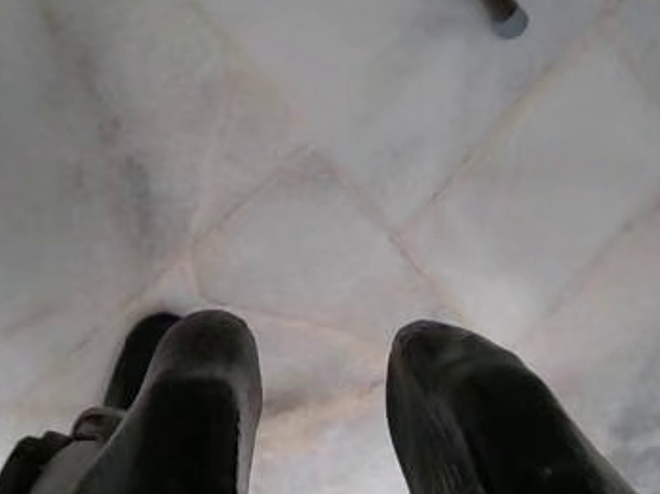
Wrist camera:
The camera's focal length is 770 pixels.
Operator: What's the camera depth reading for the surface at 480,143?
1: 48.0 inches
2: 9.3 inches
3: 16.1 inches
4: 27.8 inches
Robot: 4: 27.8 inches
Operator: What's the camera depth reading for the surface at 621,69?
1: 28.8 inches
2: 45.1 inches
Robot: 1: 28.8 inches
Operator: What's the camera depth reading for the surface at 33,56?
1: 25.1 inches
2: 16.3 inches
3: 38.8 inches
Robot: 1: 25.1 inches
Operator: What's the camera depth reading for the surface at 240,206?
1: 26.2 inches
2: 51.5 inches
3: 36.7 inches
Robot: 1: 26.2 inches
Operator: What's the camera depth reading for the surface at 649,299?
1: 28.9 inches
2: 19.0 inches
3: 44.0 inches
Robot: 1: 28.9 inches
